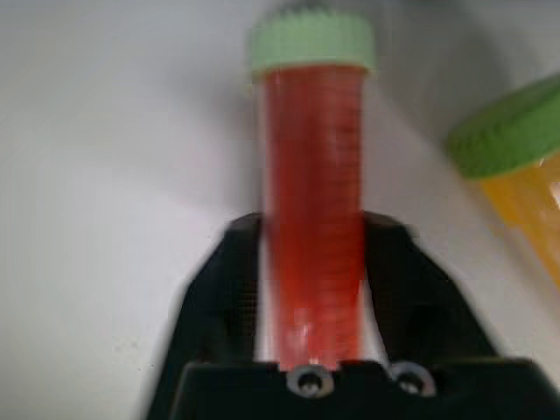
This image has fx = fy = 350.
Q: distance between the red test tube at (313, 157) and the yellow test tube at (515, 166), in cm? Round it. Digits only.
5
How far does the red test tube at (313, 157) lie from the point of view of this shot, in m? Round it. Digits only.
0.09
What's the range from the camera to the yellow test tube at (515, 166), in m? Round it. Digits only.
0.09
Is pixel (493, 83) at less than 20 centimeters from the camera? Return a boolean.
true
